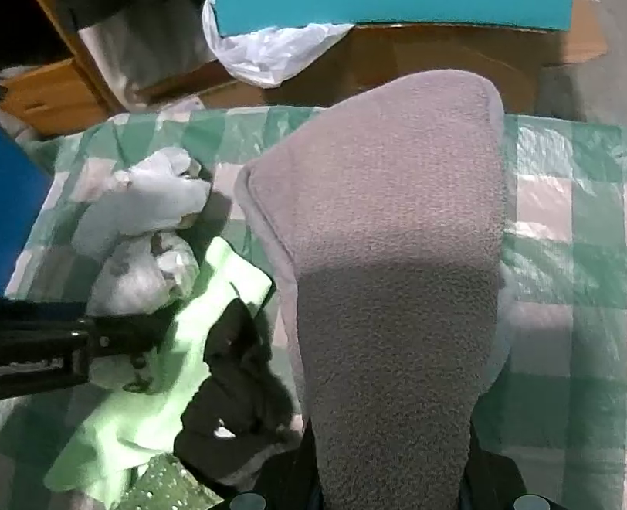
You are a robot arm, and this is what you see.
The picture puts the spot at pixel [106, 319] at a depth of 20.1 centimetres.
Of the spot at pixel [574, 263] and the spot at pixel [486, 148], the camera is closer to the spot at pixel [486, 148].
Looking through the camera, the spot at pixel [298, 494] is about 8.1 centimetres away.
